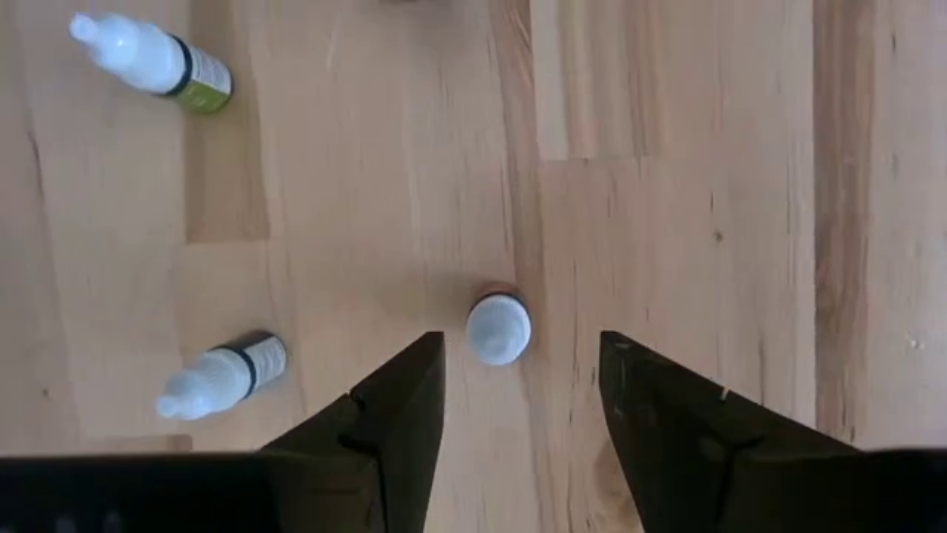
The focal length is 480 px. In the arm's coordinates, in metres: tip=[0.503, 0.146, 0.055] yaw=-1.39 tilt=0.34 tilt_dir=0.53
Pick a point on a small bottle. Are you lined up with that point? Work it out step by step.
Small bottle: at (169, 68)
Going straight down, the gripper lands at: (530, 337)
Error right in the image ~ -0.102 m
Error up in the image ~ 0.072 m
Image right, in the arm's axes = (cos(yaw), sin(yaw)) = (cos(-1.39), sin(-1.39)) = (0.180, -0.984)
Image up, in the arm's axes = (-sin(yaw), cos(yaw)) = (0.984, 0.180)
Move = error right * image right + error up * image up = -0.102 * (0.180, -0.984) + 0.072 * (0.984, 0.180) = (0.052, 0.113) m
New position = tip + move = (0.503, 0.146) + (0.052, 0.113) = (0.555, 0.259) m
Length of the move = sqrt(0.052**2 + 0.113**2) = 0.124 m
Lined up (within 0.02 m)? 0.124 >= 0.02, so no
